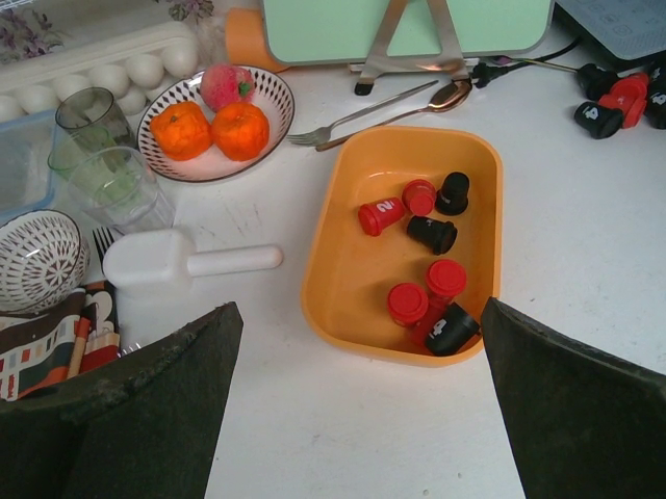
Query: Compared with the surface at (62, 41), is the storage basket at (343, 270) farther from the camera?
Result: no
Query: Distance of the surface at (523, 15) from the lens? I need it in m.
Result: 0.470 meters
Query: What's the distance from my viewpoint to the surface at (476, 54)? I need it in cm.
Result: 49.8 centimeters
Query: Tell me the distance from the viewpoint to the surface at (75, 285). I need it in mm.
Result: 406 millimeters
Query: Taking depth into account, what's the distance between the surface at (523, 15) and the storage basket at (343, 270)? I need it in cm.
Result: 36.6 centimeters
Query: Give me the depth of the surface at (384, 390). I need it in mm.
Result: 367 millimeters
